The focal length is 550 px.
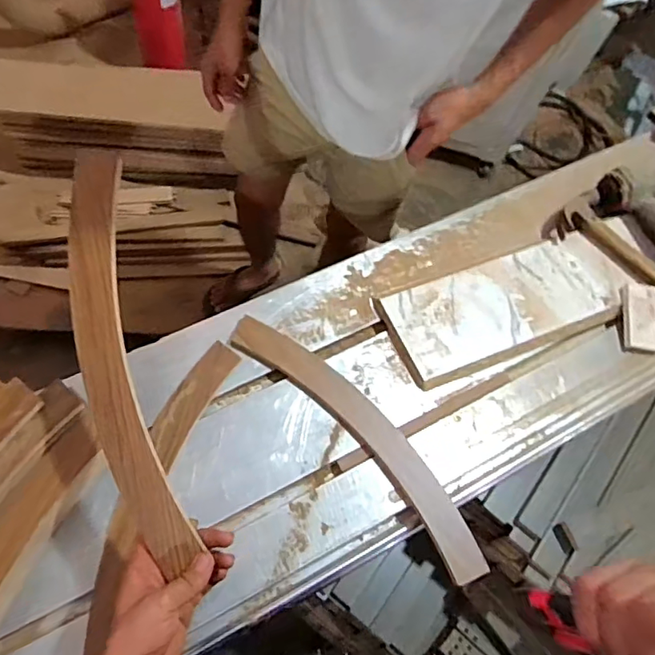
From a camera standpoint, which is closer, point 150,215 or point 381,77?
point 381,77

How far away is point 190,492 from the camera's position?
66.9 centimetres

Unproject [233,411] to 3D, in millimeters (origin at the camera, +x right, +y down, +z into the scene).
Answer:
(-128, 113, 736)

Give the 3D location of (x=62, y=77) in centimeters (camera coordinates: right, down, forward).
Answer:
(-81.3, -76.5, 166.5)

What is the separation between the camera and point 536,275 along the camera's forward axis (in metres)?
0.91

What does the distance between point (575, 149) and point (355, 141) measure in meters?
1.84

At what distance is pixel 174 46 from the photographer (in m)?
2.06

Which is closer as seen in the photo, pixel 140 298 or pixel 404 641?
pixel 404 641

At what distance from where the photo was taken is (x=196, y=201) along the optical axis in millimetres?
1734

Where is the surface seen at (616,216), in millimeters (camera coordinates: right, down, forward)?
(476, -182, 976)

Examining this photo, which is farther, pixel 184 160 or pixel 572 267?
pixel 184 160

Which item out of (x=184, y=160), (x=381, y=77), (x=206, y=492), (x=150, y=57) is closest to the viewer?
(x=206, y=492)

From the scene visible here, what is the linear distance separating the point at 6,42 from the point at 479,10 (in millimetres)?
2078

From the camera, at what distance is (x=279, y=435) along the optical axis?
2.404ft

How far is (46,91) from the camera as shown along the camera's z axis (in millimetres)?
1596

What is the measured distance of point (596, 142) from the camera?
2.35 m

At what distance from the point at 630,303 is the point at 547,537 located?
0.40 meters

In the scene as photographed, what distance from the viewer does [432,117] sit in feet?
2.67

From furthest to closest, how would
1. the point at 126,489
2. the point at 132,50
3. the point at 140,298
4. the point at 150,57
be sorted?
the point at 132,50 → the point at 150,57 → the point at 140,298 → the point at 126,489

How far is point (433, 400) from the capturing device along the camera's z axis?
78.3 cm

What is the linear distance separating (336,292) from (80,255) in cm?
39.7

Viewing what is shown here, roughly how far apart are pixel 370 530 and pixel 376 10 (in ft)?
2.12

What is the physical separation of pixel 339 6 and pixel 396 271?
36.7 centimetres
